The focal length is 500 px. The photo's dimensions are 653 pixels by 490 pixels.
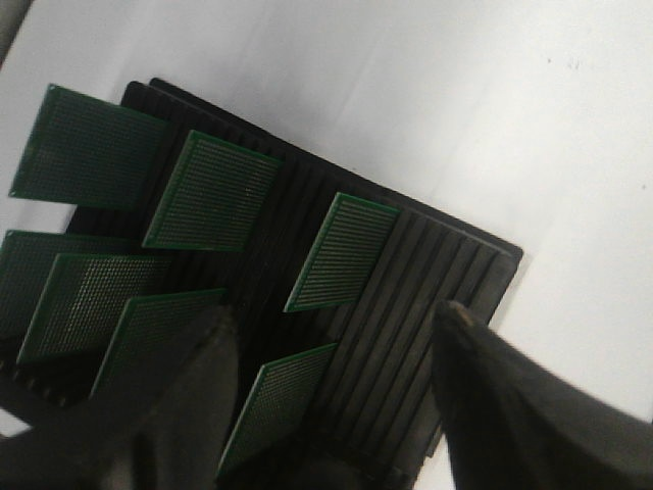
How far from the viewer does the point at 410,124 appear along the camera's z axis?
0.33 meters

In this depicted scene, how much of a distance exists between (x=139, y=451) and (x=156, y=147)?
0.27 metres

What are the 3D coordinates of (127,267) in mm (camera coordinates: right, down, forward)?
(-114, 26, 287)

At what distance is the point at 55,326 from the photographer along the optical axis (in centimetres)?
26.4

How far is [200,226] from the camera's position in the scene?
26.6cm

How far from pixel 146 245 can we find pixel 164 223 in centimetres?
1.4

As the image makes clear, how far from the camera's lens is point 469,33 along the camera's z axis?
32.2 cm

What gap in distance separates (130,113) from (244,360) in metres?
0.16

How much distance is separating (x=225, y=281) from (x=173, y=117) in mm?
106

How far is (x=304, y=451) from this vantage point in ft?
0.96

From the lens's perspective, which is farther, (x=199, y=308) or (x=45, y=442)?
(x=199, y=308)

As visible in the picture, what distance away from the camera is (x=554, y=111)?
12.29 inches

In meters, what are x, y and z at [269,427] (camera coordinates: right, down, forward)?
(-0.030, 0.109, 0.267)

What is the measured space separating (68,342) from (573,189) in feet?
1.00

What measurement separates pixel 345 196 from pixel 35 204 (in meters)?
0.25

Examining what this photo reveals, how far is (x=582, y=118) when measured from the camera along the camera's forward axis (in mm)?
310

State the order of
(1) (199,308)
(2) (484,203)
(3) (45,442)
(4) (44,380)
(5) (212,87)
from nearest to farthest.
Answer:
1. (3) (45,442)
2. (4) (44,380)
3. (1) (199,308)
4. (2) (484,203)
5. (5) (212,87)

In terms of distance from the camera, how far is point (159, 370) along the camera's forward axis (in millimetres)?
87

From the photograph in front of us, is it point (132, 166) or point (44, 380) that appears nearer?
point (44, 380)

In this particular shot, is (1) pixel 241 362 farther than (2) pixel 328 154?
No

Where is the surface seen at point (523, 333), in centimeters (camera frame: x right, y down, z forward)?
(12.1, 6.8, 31.0)

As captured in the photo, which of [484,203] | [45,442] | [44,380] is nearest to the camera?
[45,442]

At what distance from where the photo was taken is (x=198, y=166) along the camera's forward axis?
0.25 metres
